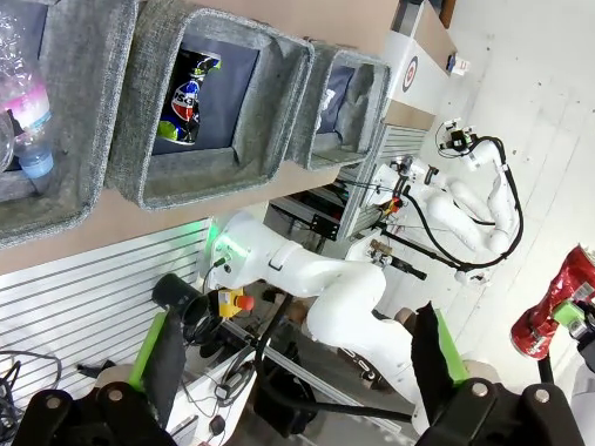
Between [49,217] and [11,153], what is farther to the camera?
[49,217]

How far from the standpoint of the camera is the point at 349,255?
2200 millimetres

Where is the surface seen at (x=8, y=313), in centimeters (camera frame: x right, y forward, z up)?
(-45.8, 56.1, -15.0)

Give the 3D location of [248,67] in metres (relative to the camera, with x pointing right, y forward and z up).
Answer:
(-0.070, 0.584, 0.224)

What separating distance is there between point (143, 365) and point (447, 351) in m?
0.09

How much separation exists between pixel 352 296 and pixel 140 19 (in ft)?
2.20

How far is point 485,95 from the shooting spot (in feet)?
10.55

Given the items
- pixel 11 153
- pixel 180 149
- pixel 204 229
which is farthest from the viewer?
pixel 204 229

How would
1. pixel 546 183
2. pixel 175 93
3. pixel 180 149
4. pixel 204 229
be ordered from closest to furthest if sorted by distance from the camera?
pixel 175 93 → pixel 180 149 → pixel 204 229 → pixel 546 183

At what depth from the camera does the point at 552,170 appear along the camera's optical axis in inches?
119.13

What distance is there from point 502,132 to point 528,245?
966 millimetres

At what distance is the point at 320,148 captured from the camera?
90.6cm

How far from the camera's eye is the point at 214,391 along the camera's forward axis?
1.13 meters

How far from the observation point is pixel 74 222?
345 millimetres

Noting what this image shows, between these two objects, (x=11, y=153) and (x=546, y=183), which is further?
(x=546, y=183)

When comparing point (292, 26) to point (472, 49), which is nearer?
point (292, 26)

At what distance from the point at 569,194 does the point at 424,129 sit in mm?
1457

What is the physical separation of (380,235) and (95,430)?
98.74 inches

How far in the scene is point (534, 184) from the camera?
10.247 feet

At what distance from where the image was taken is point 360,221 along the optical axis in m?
2.15

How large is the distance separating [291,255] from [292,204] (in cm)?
122.6

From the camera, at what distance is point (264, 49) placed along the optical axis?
58.8cm

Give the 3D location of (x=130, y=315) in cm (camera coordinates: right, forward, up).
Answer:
(-35.6, 85.6, -20.1)
